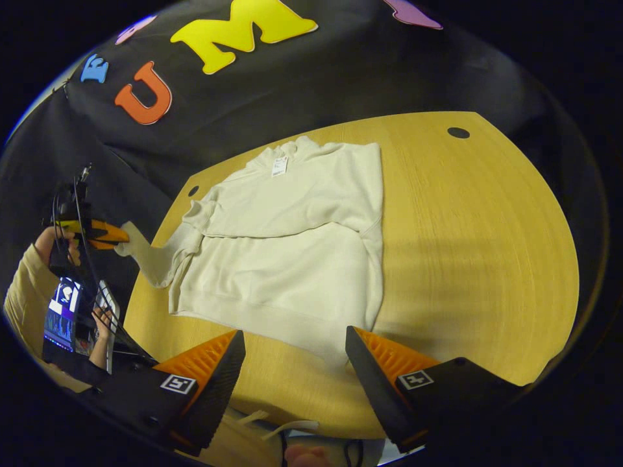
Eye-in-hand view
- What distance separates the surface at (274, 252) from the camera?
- ~33.9 cm
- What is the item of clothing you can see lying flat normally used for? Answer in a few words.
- Keeping the upper body warm
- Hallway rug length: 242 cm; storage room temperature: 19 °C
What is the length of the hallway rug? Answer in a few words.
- 242 cm
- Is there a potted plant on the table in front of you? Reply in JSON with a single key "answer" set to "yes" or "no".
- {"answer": "no"}
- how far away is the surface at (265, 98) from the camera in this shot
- ~46.5 cm
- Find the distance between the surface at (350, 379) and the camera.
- ~18.3 cm
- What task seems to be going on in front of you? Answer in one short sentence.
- A garment is being folded on a table.
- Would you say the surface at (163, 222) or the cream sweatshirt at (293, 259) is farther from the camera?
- The surface at (163, 222)
